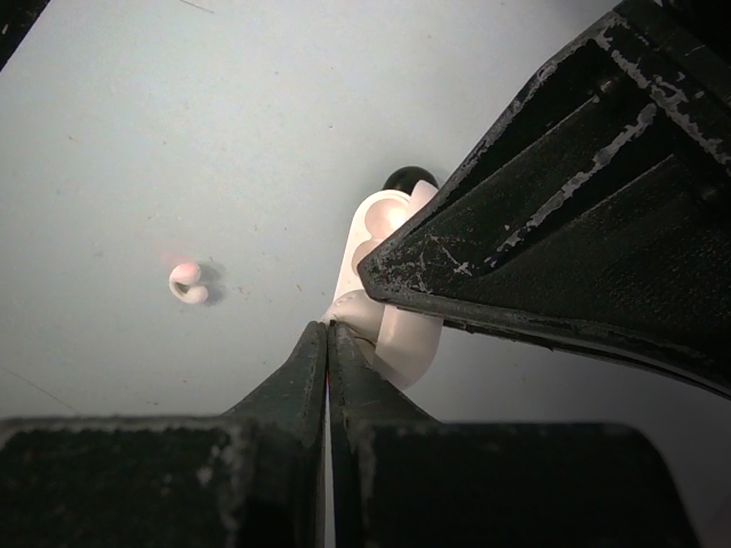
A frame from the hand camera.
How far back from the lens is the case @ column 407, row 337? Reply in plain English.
The distance between the camera and the case @ column 407, row 337 comes out to 133 mm.
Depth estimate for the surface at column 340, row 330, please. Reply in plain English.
In camera coordinates, the surface at column 340, row 330 has a depth of 133 mm.
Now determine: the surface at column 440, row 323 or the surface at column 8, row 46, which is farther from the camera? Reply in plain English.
Between the surface at column 440, row 323 and the surface at column 8, row 46, the greater distance from the camera belongs to the surface at column 8, row 46.
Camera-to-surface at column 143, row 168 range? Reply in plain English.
The camera sees the surface at column 143, row 168 at a depth of 296 mm.
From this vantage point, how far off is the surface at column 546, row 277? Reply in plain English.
The camera sees the surface at column 546, row 277 at a depth of 106 mm.
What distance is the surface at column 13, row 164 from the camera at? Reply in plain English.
The estimated depth of the surface at column 13, row 164 from the camera is 275 mm.
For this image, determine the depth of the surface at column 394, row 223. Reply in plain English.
Seen from the camera, the surface at column 394, row 223 lies at a depth of 167 mm.
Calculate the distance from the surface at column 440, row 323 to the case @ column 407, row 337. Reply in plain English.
The distance separating the surface at column 440, row 323 and the case @ column 407, row 337 is roughly 12 mm.
